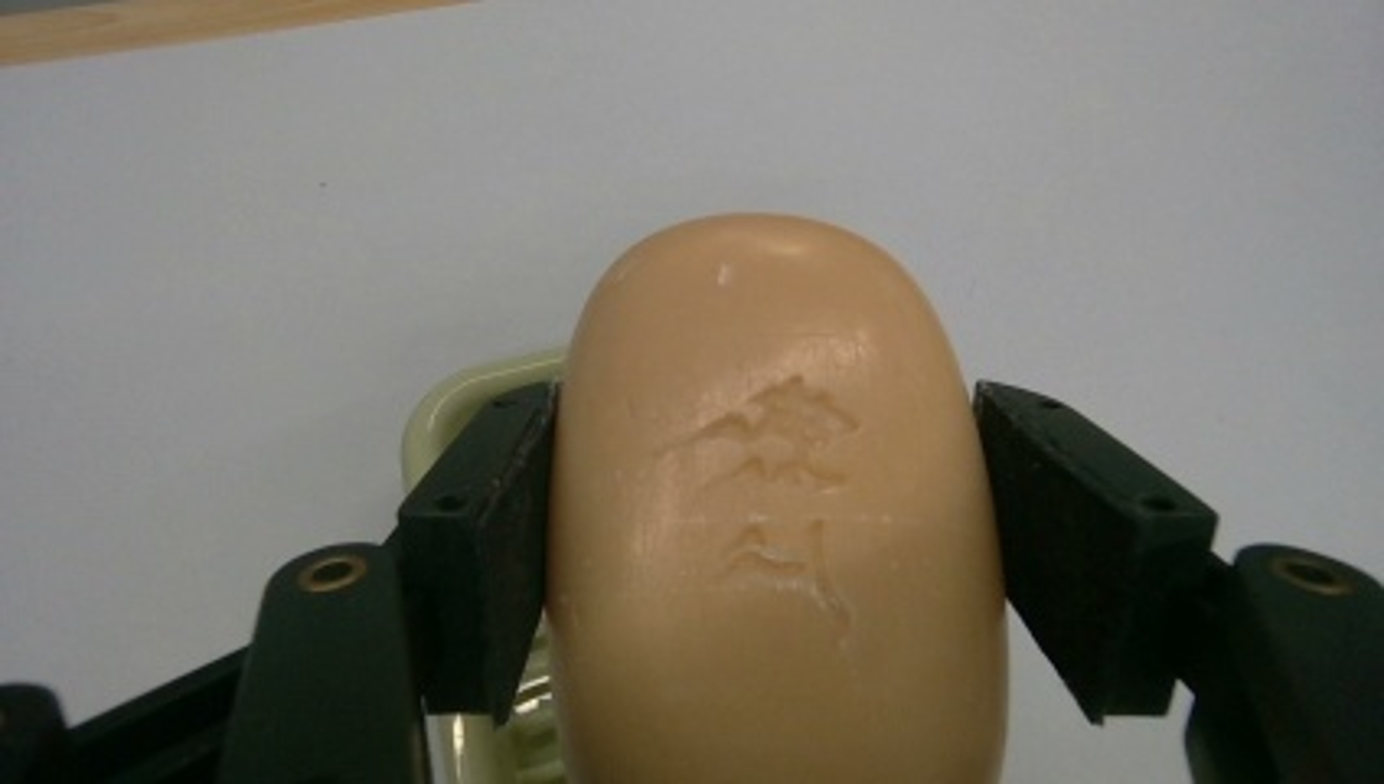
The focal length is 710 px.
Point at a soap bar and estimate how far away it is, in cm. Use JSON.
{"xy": [775, 589], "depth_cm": 7.4}
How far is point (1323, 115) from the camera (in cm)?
28.7
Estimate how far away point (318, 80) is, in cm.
25.5
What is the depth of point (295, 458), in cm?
18.2
